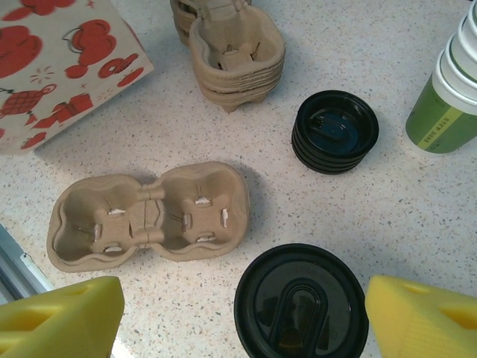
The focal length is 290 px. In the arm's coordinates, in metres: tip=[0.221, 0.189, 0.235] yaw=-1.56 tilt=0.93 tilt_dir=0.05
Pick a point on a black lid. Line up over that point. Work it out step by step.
Black lid: at (299, 306)
Going straight down, the gripper lands at: (254, 310)
Error right in the image ≈ 0.029 m
Error up in the image ≈ 0.002 m
Image right, in the arm's axes = (cos(yaw), sin(yaw)) = (cos(-1.56), sin(-1.56)) = (0.011, -1.000)
Image up, in the arm's axes = (-sin(yaw), cos(yaw)) = (1.000, 0.011)
Move = error right × image right + error up × image up = 0.029 × (0.011, -1.000) + 0.002 × (1.000, 0.011) = (0.002, -0.029) m
New position = tip + move = (0.221, 0.189) + (0.002, -0.029) = (0.223, 0.160) m
Distance to move = √(0.002² + (-0.029)²) = 0.029 m
Lined up before moving (within 0.02 m)? 0.029 ≥ 0.02, so no
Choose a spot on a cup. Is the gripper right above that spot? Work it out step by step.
Cup: at (441, 123)
Going straight down, the gripper lands at: (254, 310)
Error right in the image ≈ 0.195 m
Error up in the image ≈ 0.174 m
Image right, in the arm's axes = (cos(yaw), sin(yaw)) = (cos(-1.56), sin(-1.56)) = (0.011, -1.000)
Image up, in the arm's axes = (-sin(yaw), cos(yaw)) = (1.000, 0.011)
Move = error right × image right + error up × image up = 0.195 × (0.011, -1.000) + 0.174 × (1.000, 0.011) = (0.176, -0.193) m
New position = tip + move = (0.221, 0.189) + (0.176, -0.193) = (0.397, -0.004) m
Distance to move = √(0.176² + (-0.193)²) = 0.261 m
Lined up (within 0.02 m)? 0.261 ≥ 0.02, so no
